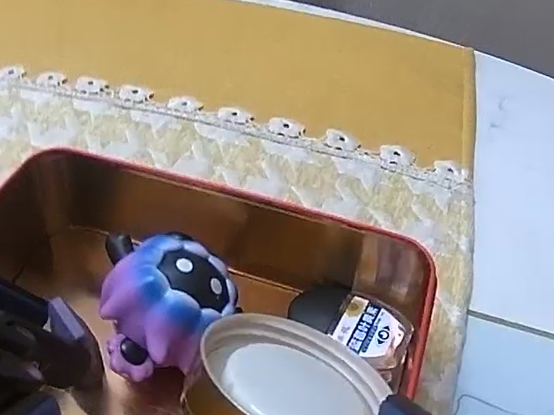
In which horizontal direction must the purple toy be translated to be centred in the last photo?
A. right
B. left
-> A. right
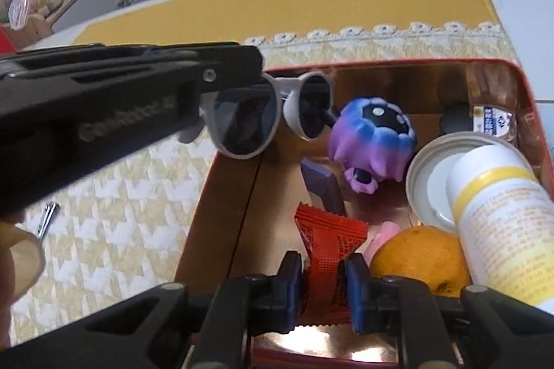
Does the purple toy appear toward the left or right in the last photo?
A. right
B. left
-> A. right
